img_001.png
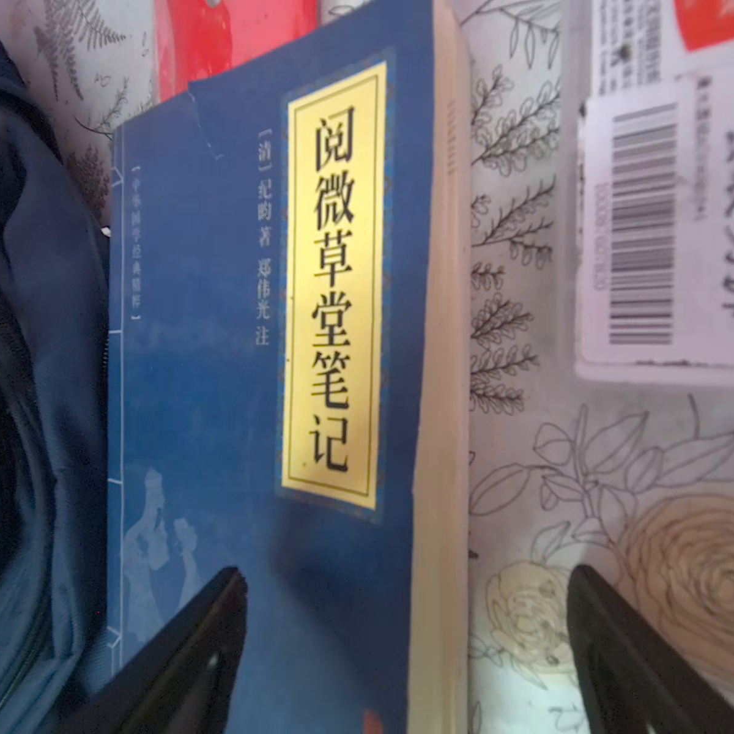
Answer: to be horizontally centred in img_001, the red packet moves right.
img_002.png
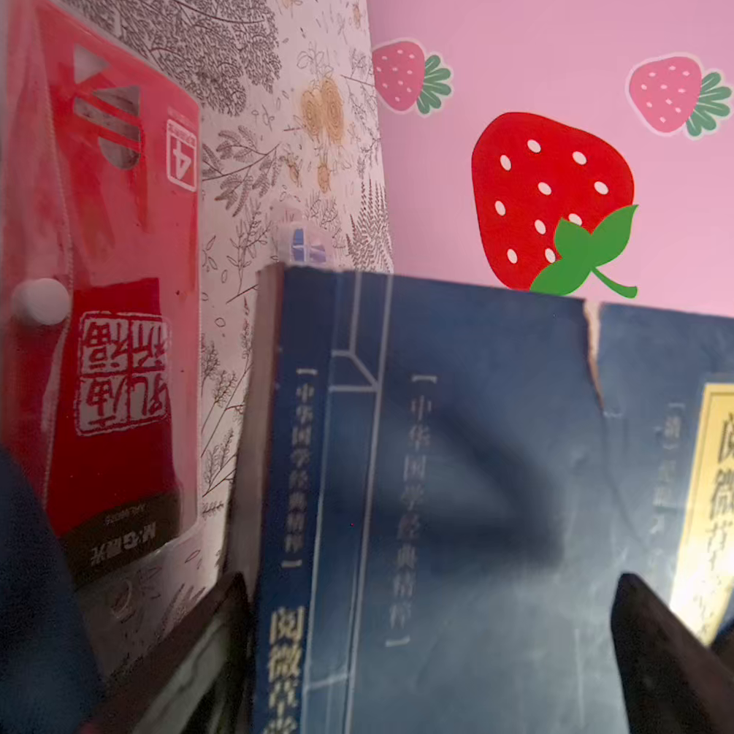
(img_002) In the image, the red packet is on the left.
